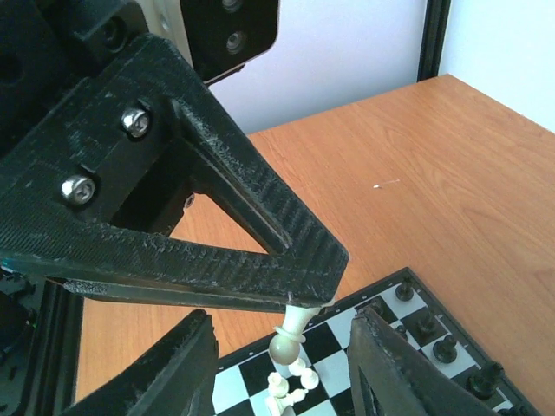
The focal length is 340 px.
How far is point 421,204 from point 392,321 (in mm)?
184

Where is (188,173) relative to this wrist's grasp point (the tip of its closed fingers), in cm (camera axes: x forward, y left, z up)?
(2.0, 3.1, 4.5)

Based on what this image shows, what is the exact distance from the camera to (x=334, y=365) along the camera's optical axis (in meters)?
0.31

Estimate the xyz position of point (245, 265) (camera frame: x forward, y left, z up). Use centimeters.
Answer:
(8.0, 0.8, -1.4)

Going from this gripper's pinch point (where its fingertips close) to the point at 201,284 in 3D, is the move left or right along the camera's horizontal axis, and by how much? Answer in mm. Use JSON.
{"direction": "left", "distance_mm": 18}

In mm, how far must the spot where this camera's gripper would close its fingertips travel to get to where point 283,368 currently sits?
249

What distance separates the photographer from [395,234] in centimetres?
42.2

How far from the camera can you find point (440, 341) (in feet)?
0.98

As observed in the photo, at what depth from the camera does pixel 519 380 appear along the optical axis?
294 millimetres

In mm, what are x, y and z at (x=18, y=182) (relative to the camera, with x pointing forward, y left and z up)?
(68, 52, 5)

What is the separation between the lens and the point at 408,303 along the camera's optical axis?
1.117 feet

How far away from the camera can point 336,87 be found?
680mm

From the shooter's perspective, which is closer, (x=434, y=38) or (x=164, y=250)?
(x=164, y=250)

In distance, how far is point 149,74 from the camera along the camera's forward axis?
0.275 ft

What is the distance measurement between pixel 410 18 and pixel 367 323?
71.1 centimetres

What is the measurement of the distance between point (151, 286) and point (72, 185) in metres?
0.03

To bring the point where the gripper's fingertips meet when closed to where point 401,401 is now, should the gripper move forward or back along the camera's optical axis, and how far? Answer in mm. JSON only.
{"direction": "back", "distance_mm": 40}

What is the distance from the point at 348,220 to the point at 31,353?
40.2 cm

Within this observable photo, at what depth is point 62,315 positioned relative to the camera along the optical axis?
427 mm

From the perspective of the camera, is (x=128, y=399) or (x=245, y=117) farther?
(x=245, y=117)

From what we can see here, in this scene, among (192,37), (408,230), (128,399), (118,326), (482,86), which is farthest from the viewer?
(482,86)

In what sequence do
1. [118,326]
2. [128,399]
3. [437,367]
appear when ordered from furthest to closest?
[118,326], [437,367], [128,399]

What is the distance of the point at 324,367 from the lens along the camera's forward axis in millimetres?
310

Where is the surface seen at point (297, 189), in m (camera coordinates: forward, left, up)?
(0.504, -0.028, 0.027)

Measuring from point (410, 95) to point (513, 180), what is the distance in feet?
0.85

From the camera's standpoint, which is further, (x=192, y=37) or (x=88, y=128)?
(x=192, y=37)
